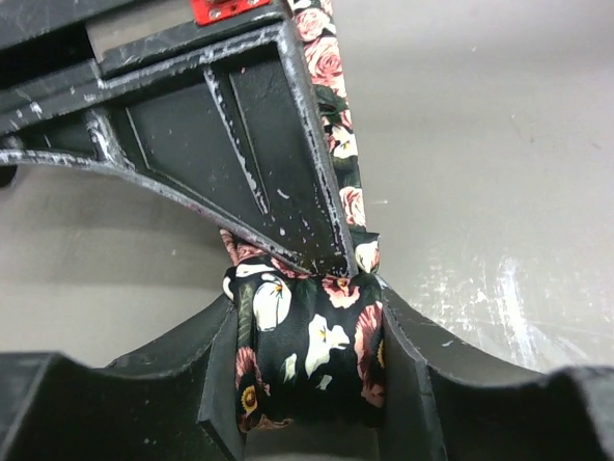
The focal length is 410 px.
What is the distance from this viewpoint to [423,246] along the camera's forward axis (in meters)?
0.160

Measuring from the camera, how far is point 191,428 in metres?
0.072

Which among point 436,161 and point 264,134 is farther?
point 436,161

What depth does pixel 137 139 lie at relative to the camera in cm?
12.0

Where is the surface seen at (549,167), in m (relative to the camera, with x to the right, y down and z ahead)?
(0.104, -0.027, 0.172)

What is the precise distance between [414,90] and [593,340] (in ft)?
0.428

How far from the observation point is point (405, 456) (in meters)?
0.090

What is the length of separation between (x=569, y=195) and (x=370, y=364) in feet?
0.390

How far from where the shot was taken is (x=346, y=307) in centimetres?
11.3

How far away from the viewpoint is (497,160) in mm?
176

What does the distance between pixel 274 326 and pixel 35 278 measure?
0.116 meters

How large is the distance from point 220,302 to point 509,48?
0.641 ft

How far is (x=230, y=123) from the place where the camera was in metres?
0.115

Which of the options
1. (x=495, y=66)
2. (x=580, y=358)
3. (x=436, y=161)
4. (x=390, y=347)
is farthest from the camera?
(x=495, y=66)

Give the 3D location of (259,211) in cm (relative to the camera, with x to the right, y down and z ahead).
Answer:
(-1.4, -0.6, 12.5)

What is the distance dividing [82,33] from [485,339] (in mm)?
155

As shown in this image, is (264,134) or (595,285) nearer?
(264,134)

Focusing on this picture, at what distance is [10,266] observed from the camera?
16.8 centimetres

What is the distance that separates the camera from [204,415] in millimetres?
81

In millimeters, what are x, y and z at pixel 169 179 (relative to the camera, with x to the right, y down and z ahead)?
(-42, -16, 123)

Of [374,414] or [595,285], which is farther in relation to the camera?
[595,285]

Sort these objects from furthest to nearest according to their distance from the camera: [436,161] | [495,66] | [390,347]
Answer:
1. [495,66]
2. [436,161]
3. [390,347]

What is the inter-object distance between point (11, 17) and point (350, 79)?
0.143 m
